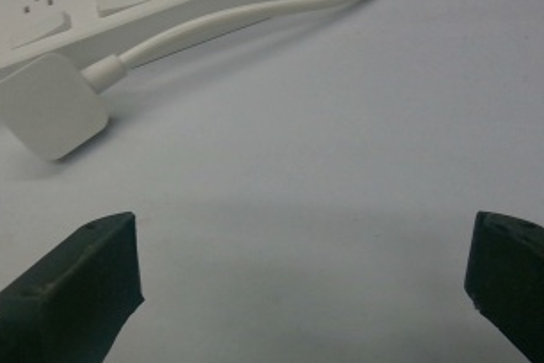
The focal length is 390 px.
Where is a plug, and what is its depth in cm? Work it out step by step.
Position in the image: (45, 104)
Edge pixels: (14, 133), (86, 78)
Size in the image = √((86 − 14)² + (133 − 78)²) = 91 px
Actual size ≈ 3.7 cm
Depth = focal length × actual size ÷ size in the image = 390 × 3.7 ÷ 91 = 15.9 cm
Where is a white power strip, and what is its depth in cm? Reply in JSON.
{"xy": [11, 27], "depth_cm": 19.6}
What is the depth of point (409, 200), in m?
0.142
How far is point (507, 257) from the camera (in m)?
0.081
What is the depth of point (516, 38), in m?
0.180
